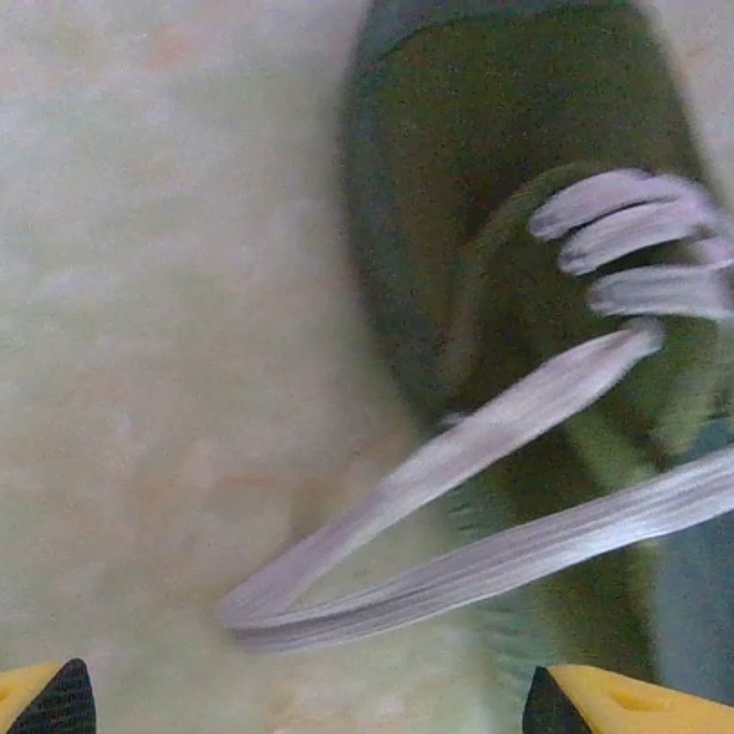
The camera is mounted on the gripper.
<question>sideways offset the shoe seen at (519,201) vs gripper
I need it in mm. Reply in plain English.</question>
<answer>Should be 46 mm right.</answer>
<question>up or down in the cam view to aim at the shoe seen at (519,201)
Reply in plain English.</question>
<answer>Up from the camera's view.</answer>
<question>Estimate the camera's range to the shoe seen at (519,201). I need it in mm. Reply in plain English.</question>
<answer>Depth: 160 mm.</answer>
